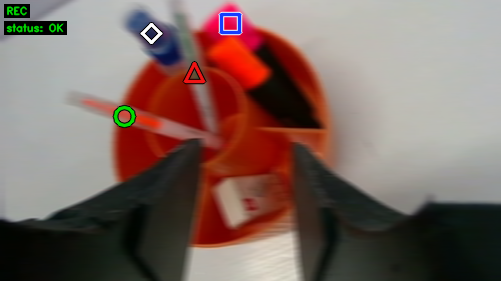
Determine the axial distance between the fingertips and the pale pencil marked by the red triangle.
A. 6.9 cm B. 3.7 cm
A
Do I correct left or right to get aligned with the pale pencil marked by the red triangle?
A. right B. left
B
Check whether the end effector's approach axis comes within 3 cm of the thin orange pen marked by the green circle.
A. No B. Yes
A
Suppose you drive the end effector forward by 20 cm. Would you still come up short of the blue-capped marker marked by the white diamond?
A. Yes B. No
B
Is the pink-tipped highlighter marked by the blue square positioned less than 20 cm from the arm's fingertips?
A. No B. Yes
B
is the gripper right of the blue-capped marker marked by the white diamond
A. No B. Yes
B
